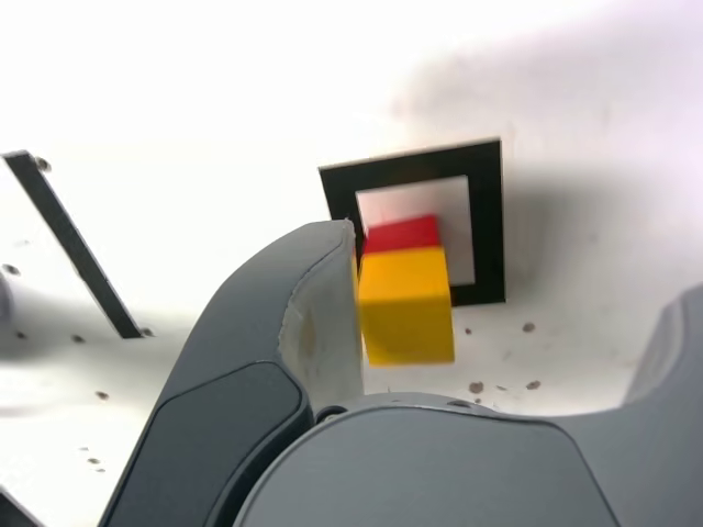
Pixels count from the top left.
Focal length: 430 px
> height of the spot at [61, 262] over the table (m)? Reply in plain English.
The spot at [61, 262] is 0.000 m above the table.
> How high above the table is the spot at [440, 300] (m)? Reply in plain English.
Relative to the table, the height of the spot at [440, 300] is 0.076 m.
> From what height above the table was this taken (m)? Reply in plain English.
The lens's height over the table is 0.226 m.
